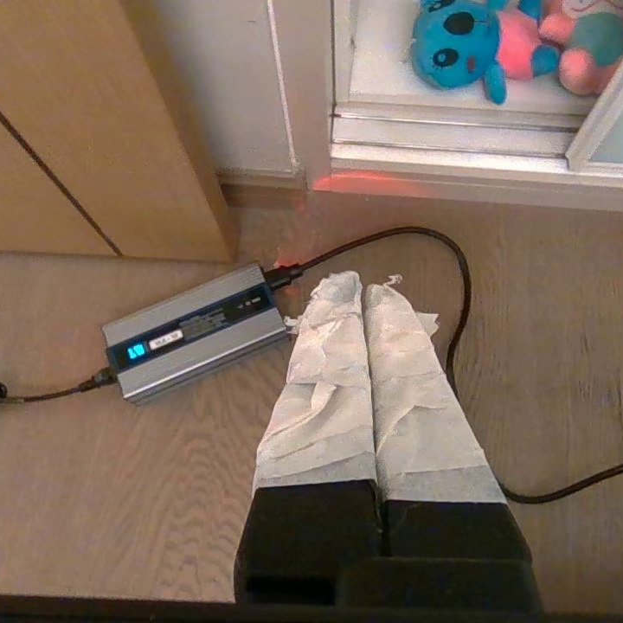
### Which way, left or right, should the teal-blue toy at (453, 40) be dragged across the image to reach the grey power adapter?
left

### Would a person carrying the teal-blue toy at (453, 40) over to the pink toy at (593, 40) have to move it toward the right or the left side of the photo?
right

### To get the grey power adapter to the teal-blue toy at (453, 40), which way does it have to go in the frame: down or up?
up

